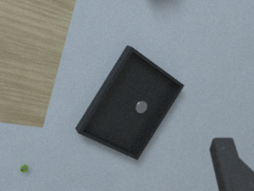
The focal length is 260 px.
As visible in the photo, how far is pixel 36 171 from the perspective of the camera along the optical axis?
38.5cm

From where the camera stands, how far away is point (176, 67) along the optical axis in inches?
16.98

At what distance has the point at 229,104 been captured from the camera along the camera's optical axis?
50.4 cm

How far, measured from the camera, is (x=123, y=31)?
1.237 feet

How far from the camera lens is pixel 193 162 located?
20.04 inches

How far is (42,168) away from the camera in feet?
1.270

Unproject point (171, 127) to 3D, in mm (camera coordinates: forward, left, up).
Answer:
(463, -79, -56)

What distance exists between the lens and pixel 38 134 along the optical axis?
370 mm

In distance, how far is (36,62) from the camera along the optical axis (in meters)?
0.342

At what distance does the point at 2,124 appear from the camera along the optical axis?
0.347 m

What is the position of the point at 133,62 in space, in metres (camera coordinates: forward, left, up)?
(0.394, -0.009, 0.050)

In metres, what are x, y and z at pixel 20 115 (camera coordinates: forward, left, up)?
(0.353, 0.141, -0.026)
